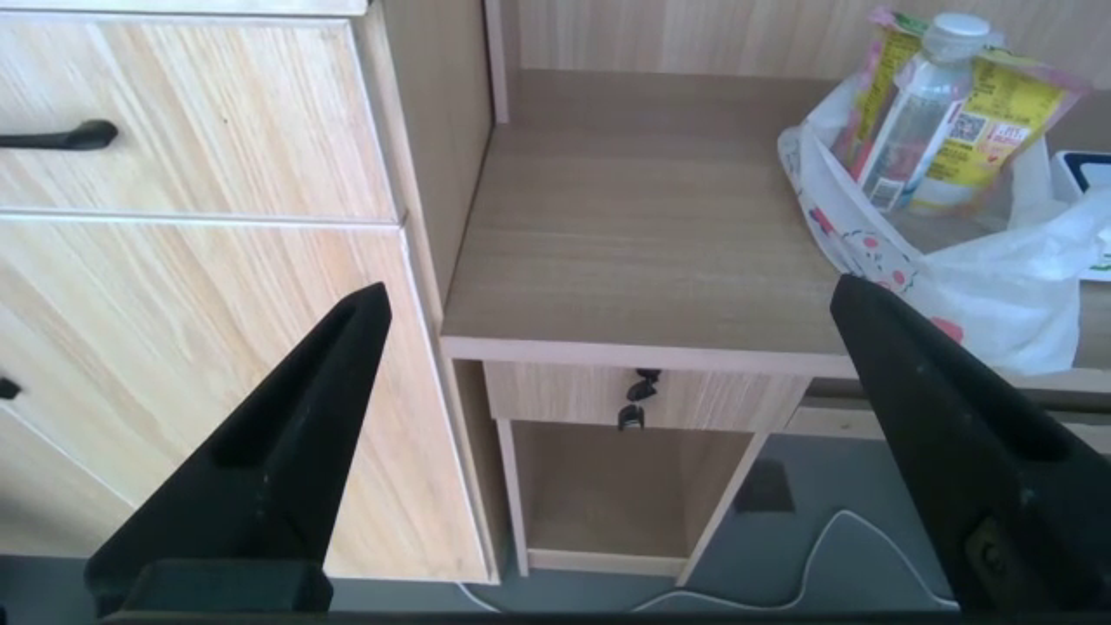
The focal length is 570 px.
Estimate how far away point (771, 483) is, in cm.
110.0
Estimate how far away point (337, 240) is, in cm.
37.6
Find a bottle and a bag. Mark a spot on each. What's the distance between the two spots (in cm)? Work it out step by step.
Bottle: at (920, 111), depth ≈ 42.3 cm
Bag: at (993, 285), depth ≈ 37.6 cm
Offset in the image plane ≈ 13.5 cm
Depth offset = 42.3 - 37.6 = 4.7 cm
Straight-line distance = sqrt(offset in the image plane^2 + depth offset^2) = sqrt(13.5^2 + 4.7^2) = 14.3 cm
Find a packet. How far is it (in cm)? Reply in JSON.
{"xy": [1025, 94], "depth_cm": 44.5}
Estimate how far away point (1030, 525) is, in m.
0.072
